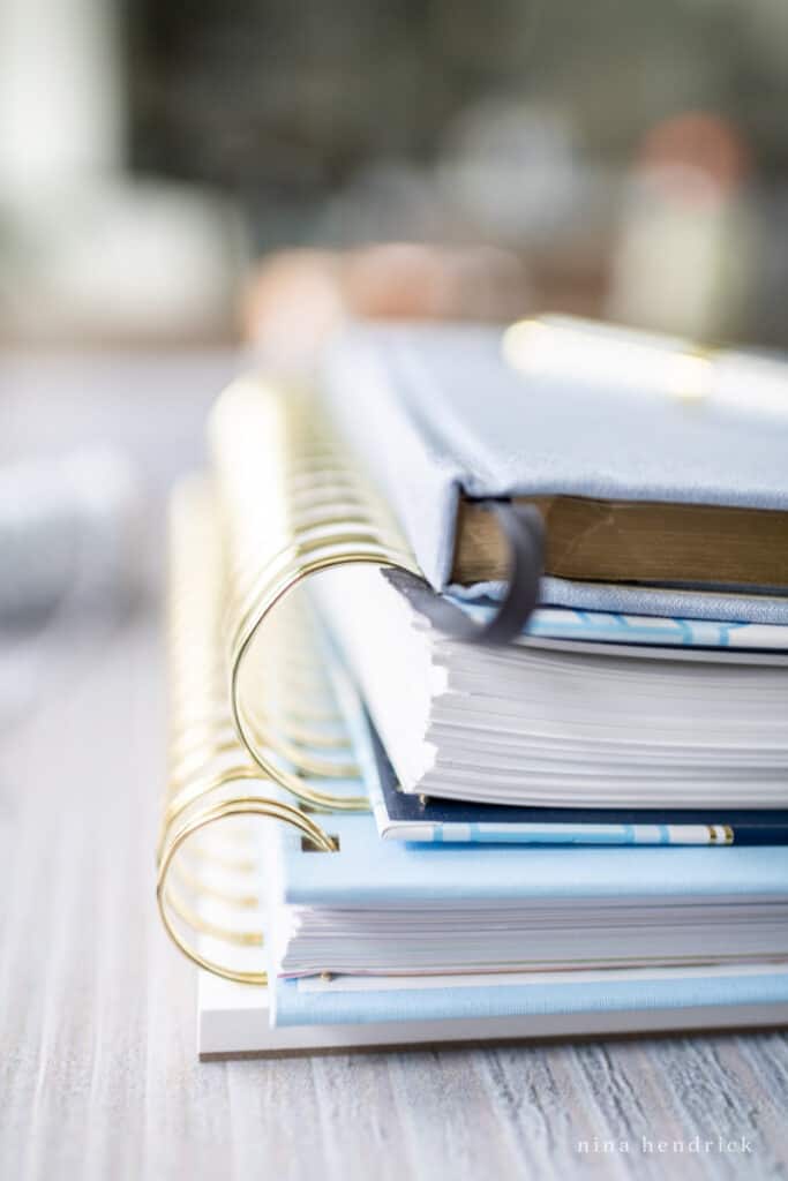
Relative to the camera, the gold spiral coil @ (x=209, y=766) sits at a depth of 31.0 cm.
